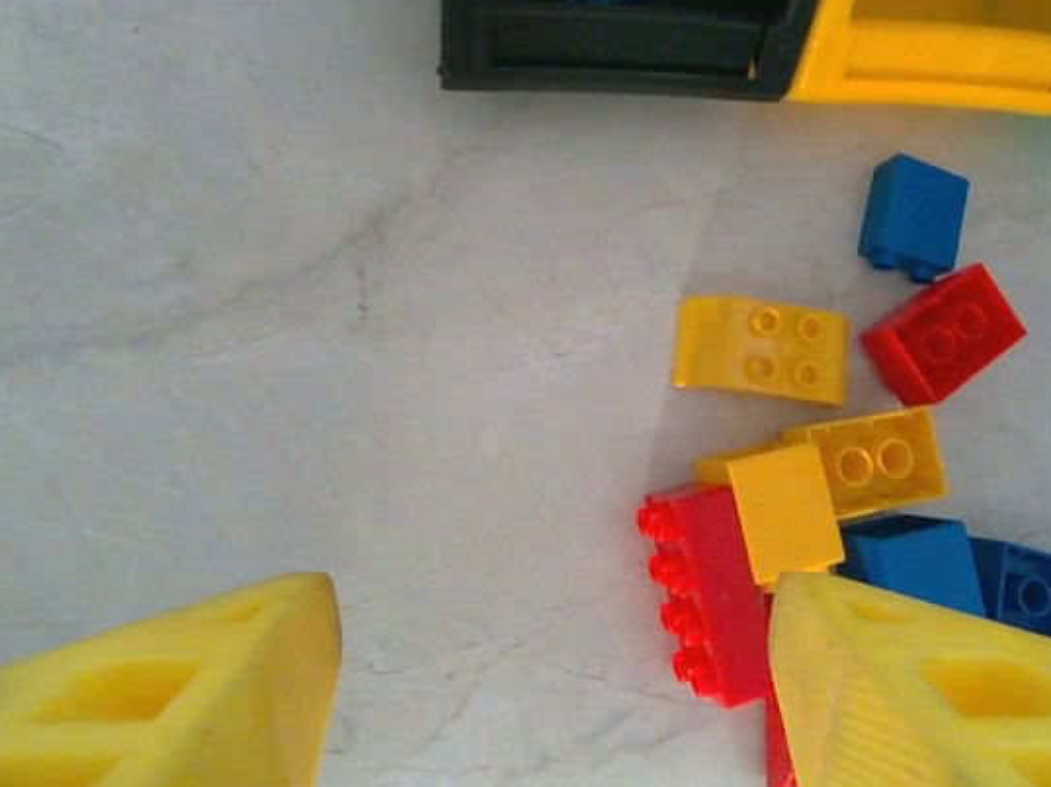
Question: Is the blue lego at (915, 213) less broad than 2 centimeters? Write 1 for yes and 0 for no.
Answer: 0

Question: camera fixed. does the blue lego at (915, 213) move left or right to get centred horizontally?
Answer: left

